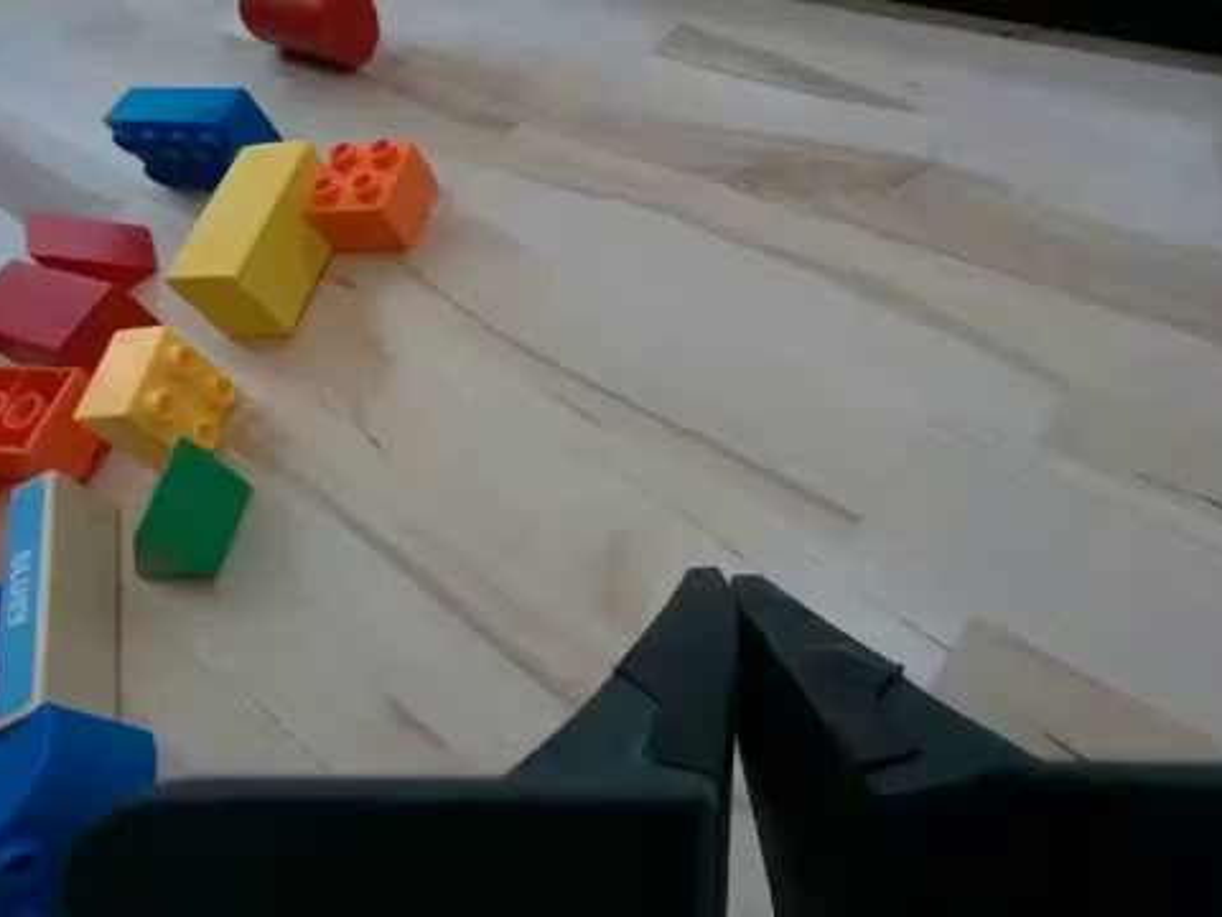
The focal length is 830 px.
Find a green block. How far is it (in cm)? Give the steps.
Position in the image: (197, 500)
Opposite edges: (166, 576), (217, 460)
Apparent span = sqrt((217 - 166)^2 + (576 - 460)^2) = 127 px
Actual span ≈ 3.5 cm
Distance from the camera = focal length * actual span / apparent span = 830 * 3.5 / 127 = 22.9 cm
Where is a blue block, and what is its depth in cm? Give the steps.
Position in the image: (179, 128)
Opposite edges: (193, 87), (193, 187)
Apparent span = 187 - 87 = 100 px
Actual span ≈ 3.8 cm
Distance from the camera = focal length * actual span / apparent span = 830 * 3.8 / 100 = 31.5 cm
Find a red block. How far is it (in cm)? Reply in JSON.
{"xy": [100, 250], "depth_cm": 30.9}
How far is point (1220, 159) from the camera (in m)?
0.218
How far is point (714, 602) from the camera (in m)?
0.095
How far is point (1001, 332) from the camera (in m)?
0.209
